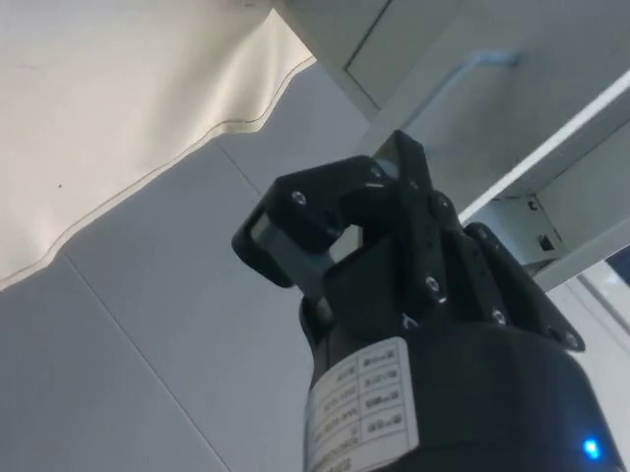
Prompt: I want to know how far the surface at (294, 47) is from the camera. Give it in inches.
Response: That's 25 inches.

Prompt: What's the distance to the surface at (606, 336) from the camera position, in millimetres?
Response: The depth is 1311 millimetres.

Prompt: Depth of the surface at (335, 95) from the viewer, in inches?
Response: 55 inches, roughly.

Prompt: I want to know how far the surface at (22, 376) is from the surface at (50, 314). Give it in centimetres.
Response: ~13 centimetres

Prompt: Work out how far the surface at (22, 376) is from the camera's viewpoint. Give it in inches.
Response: I'd say 48 inches.

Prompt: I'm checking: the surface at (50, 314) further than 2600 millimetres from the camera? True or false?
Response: false

